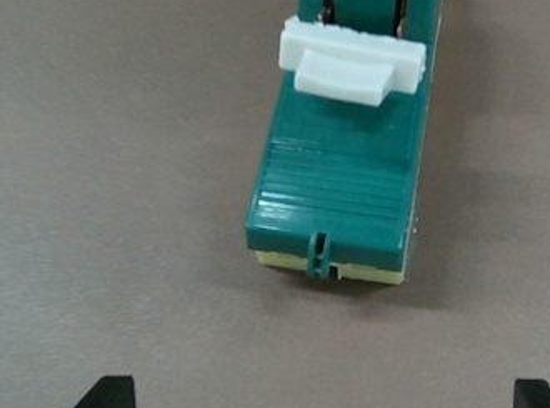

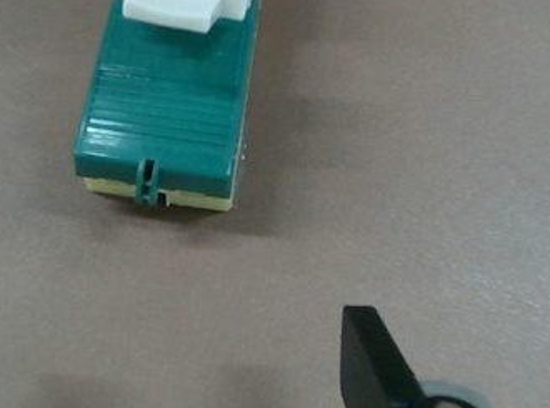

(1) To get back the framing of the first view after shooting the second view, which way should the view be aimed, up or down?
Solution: up
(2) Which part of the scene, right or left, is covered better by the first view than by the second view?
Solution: left
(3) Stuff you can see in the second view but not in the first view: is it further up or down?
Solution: down
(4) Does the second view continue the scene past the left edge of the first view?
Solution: no
